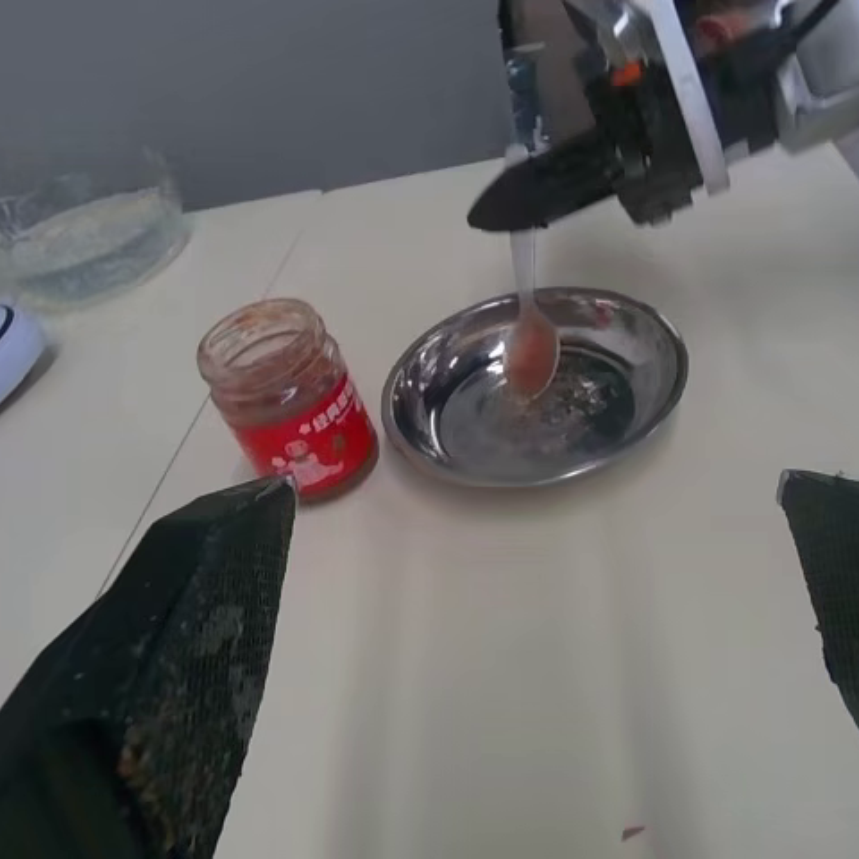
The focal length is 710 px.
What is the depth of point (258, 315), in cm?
30.0
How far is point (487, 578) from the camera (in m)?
0.27
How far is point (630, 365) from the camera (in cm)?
32.9
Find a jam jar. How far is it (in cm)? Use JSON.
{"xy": [272, 365], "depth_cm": 27.9}
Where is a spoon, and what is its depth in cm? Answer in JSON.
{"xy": [530, 344], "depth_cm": 34.0}
